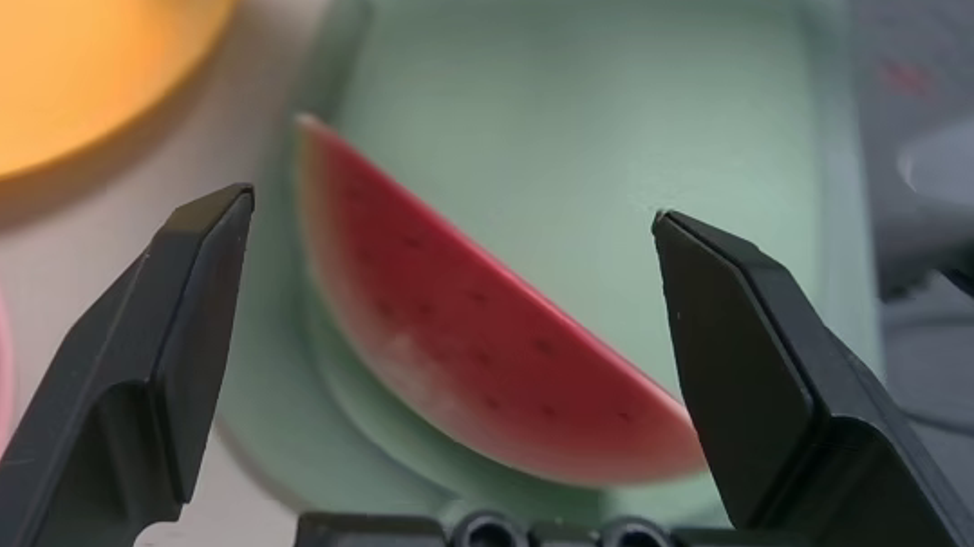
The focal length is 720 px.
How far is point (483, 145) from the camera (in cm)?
25.7
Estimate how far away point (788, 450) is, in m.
0.083
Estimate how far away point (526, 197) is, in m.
0.245
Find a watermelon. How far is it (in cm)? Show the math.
Position in the image: (458, 336)
Edge pixels: (298, 211), (642, 480)
Span in the image = √((642 - 298)² + (480 - 211)²) = 437 px
Actual span ≈ 10.7 cm
Distance = focal length · actual span / span in the image = 720 · 10.7 / 437 = 17.6 cm
